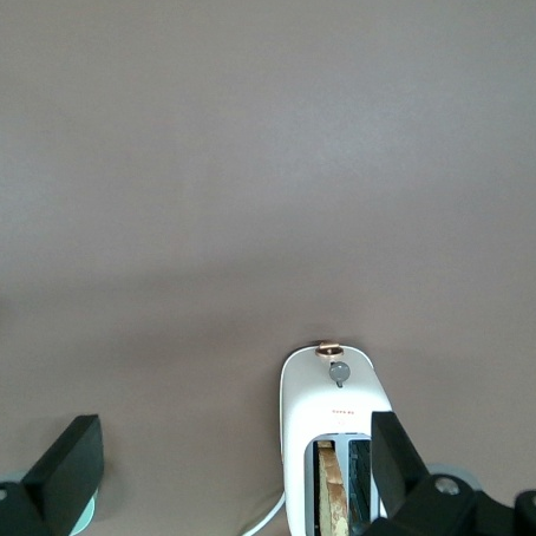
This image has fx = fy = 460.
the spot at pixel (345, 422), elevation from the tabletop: 6.5 inches
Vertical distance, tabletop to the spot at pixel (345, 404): 6.3 inches
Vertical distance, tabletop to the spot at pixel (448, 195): 0.0 inches
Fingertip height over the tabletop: 19.8 inches
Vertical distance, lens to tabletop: 25.9 inches
